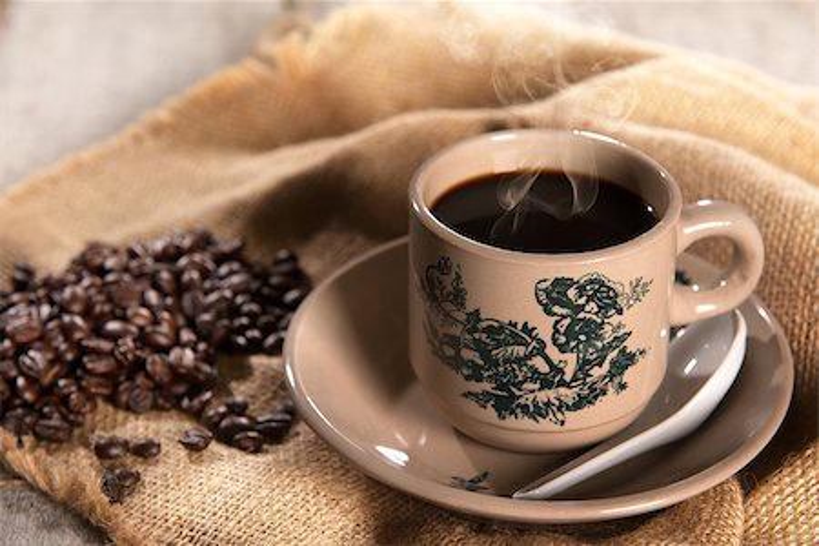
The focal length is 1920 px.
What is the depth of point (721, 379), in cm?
56.1
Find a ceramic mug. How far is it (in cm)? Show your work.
Position in the image: (556, 304)
Endpoints: (414, 366), (741, 210)
Apparent span = √((741 − 414)² + (366 − 210)²) = 362 px
Actual span ≈ 10.3 cm
Distance = focal length × actual span / apparent span = 1920 × 10.3 / 362 = 54.6 cm
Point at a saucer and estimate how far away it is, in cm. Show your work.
Position in the image: (472, 472)
Endpoints: (286, 374), (759, 450)
Apparent span = √((759 − 286)² + (450 − 374)²) = 479 px
Actual span ≈ 14.2 cm
Distance = focal length × actual span / apparent span = 1920 × 14.2 / 479 = 56.9 cm
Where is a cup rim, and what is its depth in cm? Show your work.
Position in the image: (541, 259)
Endpoints: (410, 201), (679, 204)
Apparent span = √((679 − 410)² + (204 − 201)²) = 269 px
Actual span ≈ 7.6 cm
Distance = focal length × actual span / apparent span = 1920 × 7.6 / 269 = 54.2 cm
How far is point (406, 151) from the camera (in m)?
0.705
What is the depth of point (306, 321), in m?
0.599
